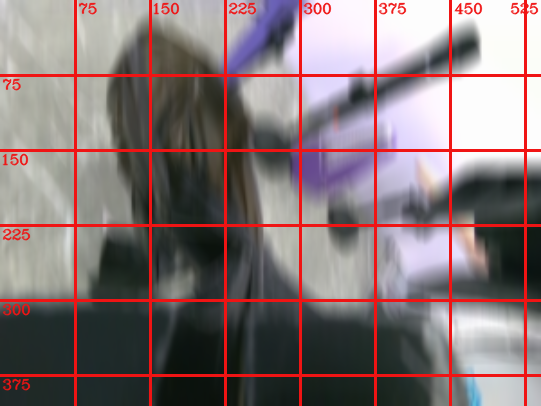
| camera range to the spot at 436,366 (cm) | 3.0 |
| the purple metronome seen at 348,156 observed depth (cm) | 63.5 |
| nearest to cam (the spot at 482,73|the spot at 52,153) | spot at 52,153 |
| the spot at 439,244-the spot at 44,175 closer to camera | spot at 44,175 |
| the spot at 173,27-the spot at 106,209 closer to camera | spot at 106,209 |
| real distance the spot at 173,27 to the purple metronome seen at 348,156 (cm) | 39.1 |
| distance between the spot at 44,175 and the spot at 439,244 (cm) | 87.1 |
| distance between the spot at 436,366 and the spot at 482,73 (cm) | 80.8 |
